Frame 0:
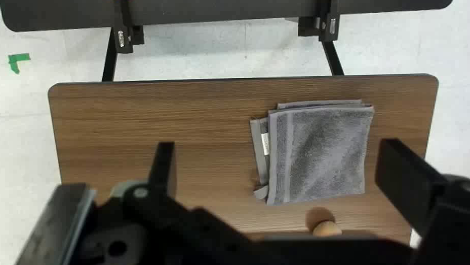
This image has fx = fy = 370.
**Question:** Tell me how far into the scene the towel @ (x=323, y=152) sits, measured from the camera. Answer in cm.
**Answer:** 59.8 centimetres

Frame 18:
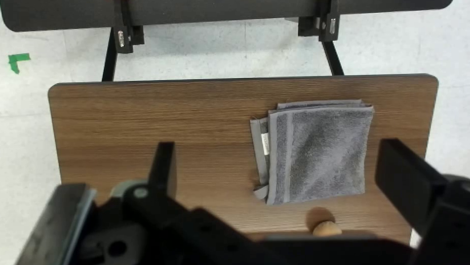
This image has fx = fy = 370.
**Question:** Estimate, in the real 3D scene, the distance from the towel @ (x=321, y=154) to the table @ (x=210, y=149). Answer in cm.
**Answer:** 18.2 centimetres

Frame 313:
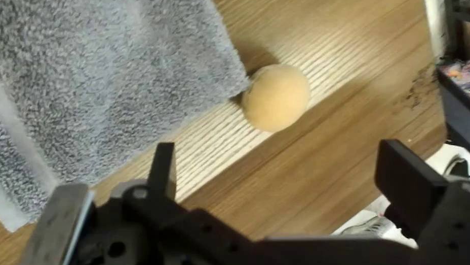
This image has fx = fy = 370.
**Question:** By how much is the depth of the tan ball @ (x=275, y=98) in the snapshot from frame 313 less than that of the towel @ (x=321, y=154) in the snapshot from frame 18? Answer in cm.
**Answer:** 34.7 centimetres

